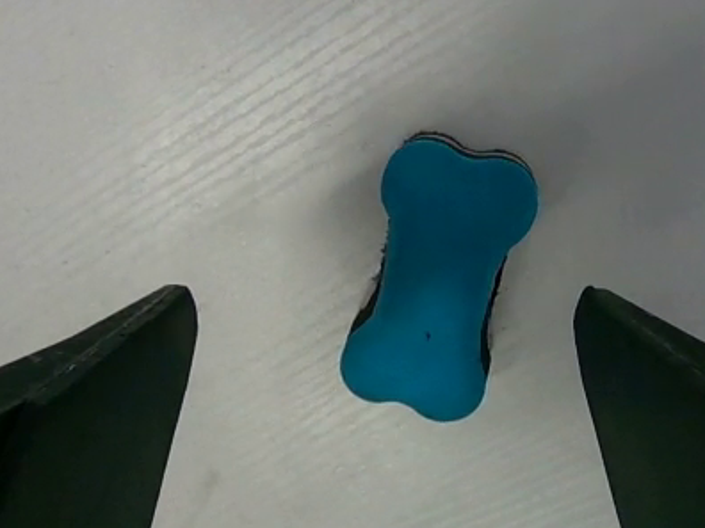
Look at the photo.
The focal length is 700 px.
which one closer to camera, the spot at <13, 214> or the blue bone-shaped eraser at pixel <442, 287>?
blue bone-shaped eraser at pixel <442, 287>
How far apart, point to point, are the blue bone-shaped eraser at pixel <442, 287> and the spot at <613, 448> in cm? Just the number.
6.0
Give me the range from the camera to the spot at <422, 436>. Measure in cm. Just the number.
21.3
farther from camera: the spot at <613, 448> or the spot at <308, 301>?
spot at <308, 301>
Depth comparison between the spot at <134, 127> and the spot at <460, 153>: which is farther?
spot at <134, 127>
The spot at <134, 127> is how far from the spot at <460, 153> in cm? Just the number.
9.5
